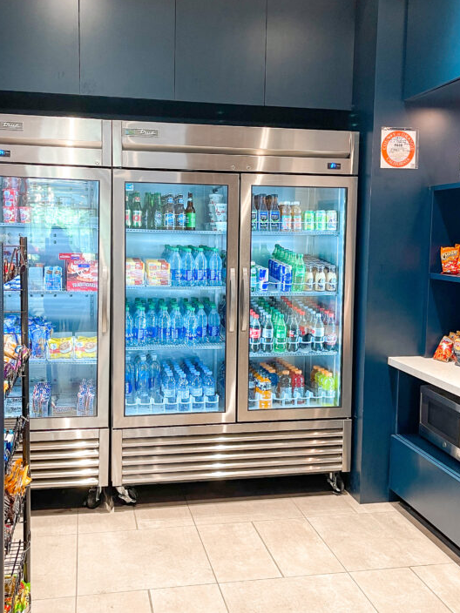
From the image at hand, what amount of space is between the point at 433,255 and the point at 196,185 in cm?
136

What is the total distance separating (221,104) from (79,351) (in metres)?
1.56

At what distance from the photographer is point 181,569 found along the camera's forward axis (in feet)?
9.39

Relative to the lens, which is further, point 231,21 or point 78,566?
point 231,21

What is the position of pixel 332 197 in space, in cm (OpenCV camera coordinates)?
(59, -63, 370)

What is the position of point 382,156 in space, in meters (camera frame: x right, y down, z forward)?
(0.82, -0.80, 3.44)

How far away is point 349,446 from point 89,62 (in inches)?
99.4

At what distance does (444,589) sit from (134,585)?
1.29 metres

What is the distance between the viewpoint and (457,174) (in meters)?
3.59

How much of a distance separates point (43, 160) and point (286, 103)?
1367 mm

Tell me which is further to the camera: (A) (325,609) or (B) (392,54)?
(B) (392,54)

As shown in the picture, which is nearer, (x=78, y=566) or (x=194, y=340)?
(x=78, y=566)

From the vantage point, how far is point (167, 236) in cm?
375

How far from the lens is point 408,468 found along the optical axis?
11.2 ft

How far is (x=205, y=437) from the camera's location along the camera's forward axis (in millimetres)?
3549

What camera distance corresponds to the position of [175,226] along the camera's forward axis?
11.6 ft

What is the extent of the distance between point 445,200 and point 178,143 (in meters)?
1.50

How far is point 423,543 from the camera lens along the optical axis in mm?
3153

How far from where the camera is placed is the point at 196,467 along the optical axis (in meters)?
3.55

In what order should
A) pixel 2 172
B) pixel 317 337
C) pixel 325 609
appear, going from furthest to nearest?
pixel 317 337, pixel 2 172, pixel 325 609

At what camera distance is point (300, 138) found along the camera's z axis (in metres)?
3.47

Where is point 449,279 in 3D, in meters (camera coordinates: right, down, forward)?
(1.13, -0.14, 3.35)

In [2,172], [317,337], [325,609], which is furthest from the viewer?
[317,337]
